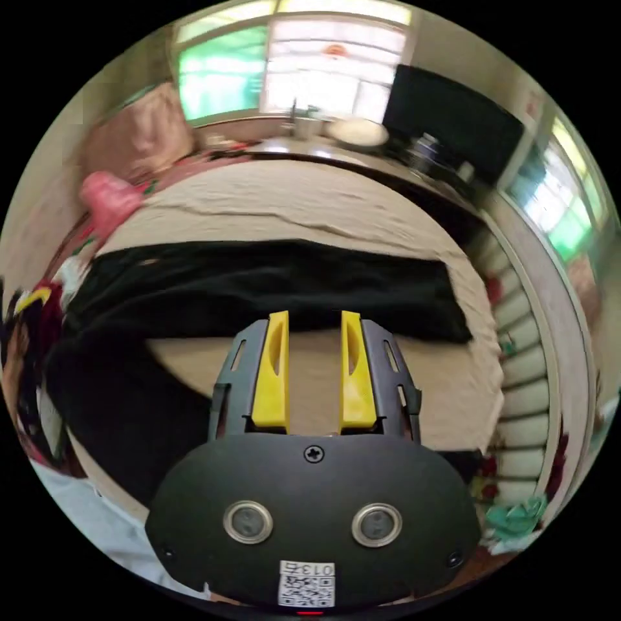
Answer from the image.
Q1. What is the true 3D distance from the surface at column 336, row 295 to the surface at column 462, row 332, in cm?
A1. 29.6 cm

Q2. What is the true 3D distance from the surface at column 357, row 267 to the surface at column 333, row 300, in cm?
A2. 9.9 cm

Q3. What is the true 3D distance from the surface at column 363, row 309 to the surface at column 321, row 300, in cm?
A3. 7.9 cm

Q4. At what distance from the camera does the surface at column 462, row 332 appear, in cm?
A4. 31.5 cm

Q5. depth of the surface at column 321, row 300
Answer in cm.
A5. 32.8 cm

